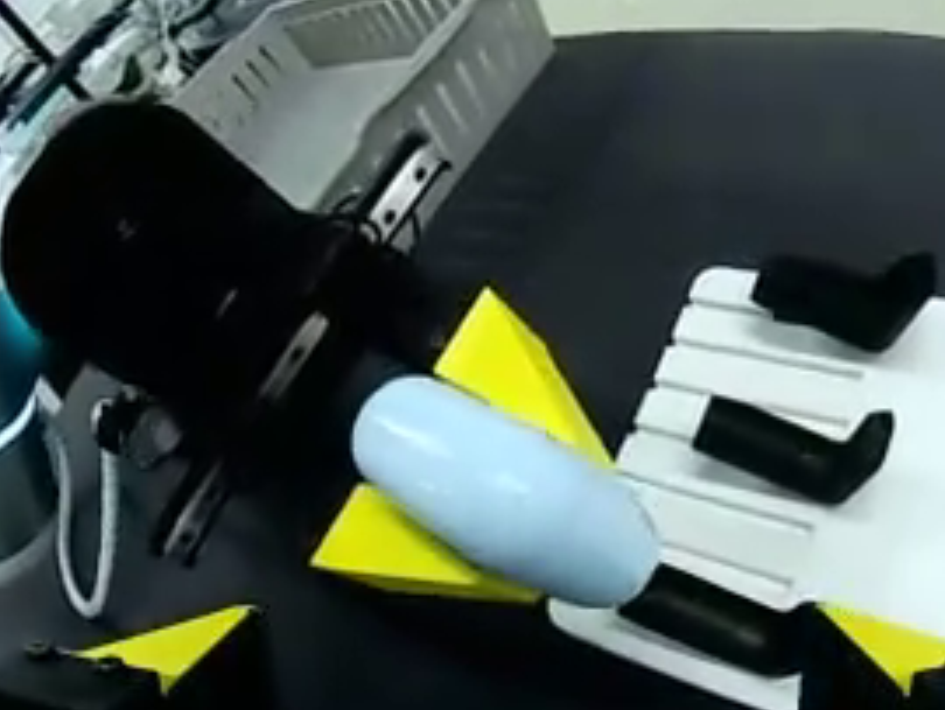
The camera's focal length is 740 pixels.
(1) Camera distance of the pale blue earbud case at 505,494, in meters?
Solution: 0.107 m
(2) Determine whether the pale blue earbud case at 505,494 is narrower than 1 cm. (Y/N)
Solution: N
